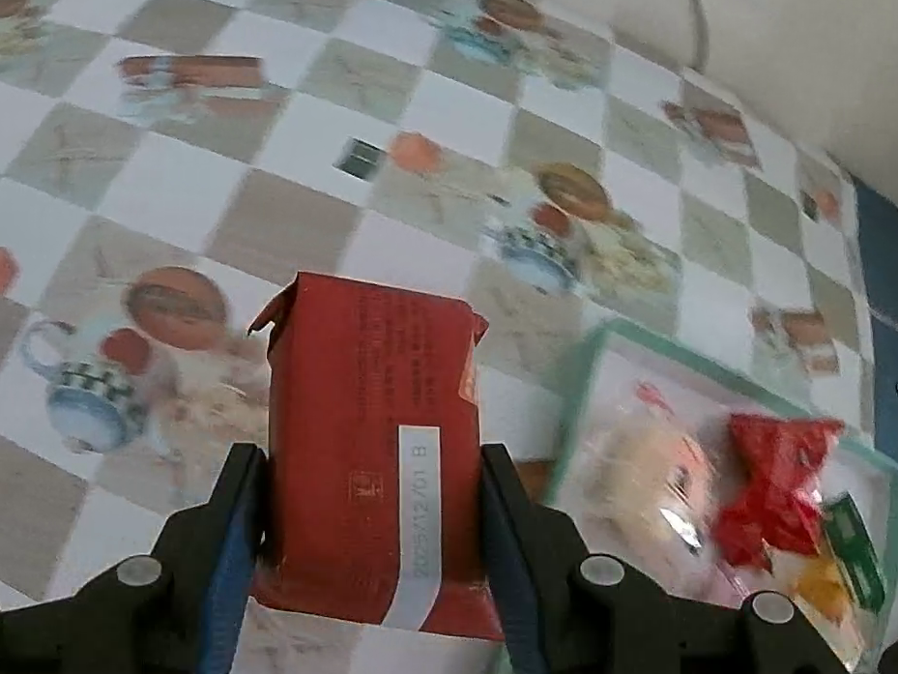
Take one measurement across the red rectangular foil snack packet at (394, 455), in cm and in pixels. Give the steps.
Physical span ≈ 3.9 cm
Endpoints: (271, 456), (479, 455)
Apparent span = sqrt((479 - 271)^2 + (456 - 455)^2) = 208 px
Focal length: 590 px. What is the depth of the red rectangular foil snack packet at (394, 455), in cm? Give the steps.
Depth = focal length * physical span / apparent span = 590 * 3.9 / 208 = 11.1 cm
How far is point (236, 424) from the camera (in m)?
0.260
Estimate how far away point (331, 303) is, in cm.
11.5
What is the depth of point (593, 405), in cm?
25.7
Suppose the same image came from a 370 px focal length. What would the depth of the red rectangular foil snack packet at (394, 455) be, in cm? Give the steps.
Depth = focal length * physical span / apparent span = 370 * 3.9 / 208 = 6.9 cm
